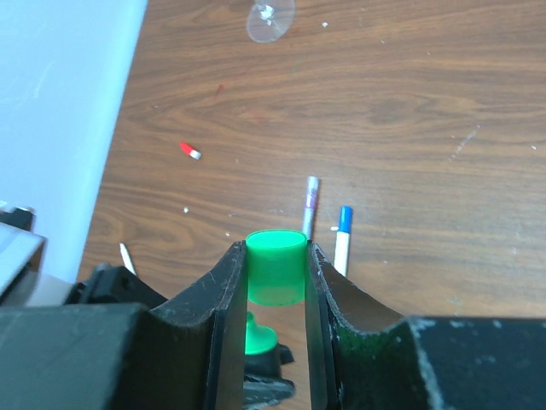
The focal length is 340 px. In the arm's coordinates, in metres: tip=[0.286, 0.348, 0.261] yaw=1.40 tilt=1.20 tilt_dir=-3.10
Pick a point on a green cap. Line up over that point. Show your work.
Green cap: at (275, 260)
Going straight down, the gripper lands at: (276, 250)
Gap right in the picture ≈ 0.006 m
Gap up in the picture ≈ -0.006 m
Picture right, in the arm's axes = (cos(yaw), sin(yaw)) = (cos(1.40), sin(1.40)) = (0.170, 0.985)
Picture up, in the arm's axes = (-sin(yaw), cos(yaw)) = (-0.985, 0.170)
Move = gap right × picture right + gap up × picture up = 0.006 × (0.170, 0.985) + (-0.006) × (-0.985, 0.170) = (0.007, 0.005) m
Target = tip + move = (0.286, 0.348) + (0.007, 0.005) = (0.293, 0.353) m
Distance to move = √(0.007² + 0.005²) = 0.009 m
Lined up already (within 0.02 m)? 0.009 < 0.02, so yes
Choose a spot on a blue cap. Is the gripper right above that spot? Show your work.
Blue cap: at (345, 211)
Going straight down, the gripper lands at: (276, 250)
Gap right in the picture ≈ -0.038 m (measured in the arm's xy plane; from this camera angle, the point appears right of the landing spot)
Gap up in the picture ≈ 0.077 m
Picture right, in the arm's axes = (cos(yaw), sin(yaw)) = (cos(1.40), sin(1.40)) = (0.170, 0.985)
Picture up, in the arm's axes = (-sin(yaw), cos(yaw)) = (-0.985, 0.170)
Move = gap right × picture right + gap up × picture up = -0.038 × (0.170, 0.985) + 0.077 × (-0.985, 0.170) = (-0.082, -0.024) m
Target = tip + move = (0.286, 0.348) + (-0.082, -0.024) = (0.204, 0.324) m
Distance to move = √((-0.082)² + (-0.024)²) = 0.085 m
Lined up (within 0.02 m)? 0.085 ≥ 0.02, so no
